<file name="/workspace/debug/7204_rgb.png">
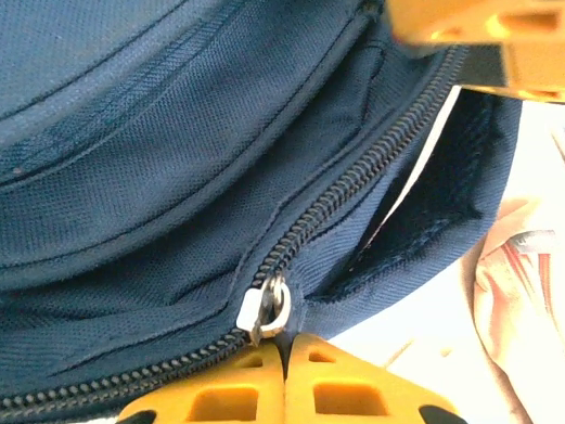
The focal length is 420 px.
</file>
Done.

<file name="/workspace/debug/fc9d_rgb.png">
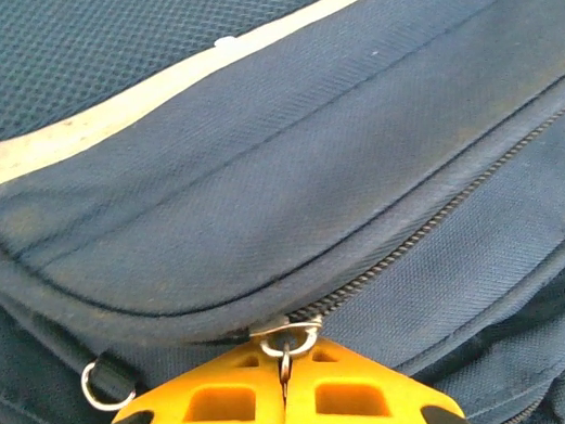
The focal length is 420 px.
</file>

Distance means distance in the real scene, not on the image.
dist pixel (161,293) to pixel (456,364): 128 mm
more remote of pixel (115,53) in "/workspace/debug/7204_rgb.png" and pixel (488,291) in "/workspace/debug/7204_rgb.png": Pixel (488,291) in "/workspace/debug/7204_rgb.png"
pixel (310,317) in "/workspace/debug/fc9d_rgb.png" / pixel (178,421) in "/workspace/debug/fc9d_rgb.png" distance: 32 mm
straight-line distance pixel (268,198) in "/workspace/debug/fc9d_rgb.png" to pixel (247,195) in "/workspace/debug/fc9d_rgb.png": 5 mm
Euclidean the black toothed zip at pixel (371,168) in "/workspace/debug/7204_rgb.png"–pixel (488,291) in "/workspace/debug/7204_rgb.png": 142 mm
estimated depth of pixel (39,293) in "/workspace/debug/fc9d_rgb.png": 81 mm
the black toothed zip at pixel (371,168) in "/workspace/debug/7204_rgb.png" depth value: 89 mm
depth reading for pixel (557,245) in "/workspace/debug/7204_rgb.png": 194 mm
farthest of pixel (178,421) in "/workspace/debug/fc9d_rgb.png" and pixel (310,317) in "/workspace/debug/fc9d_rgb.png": Pixel (310,317) in "/workspace/debug/fc9d_rgb.png"
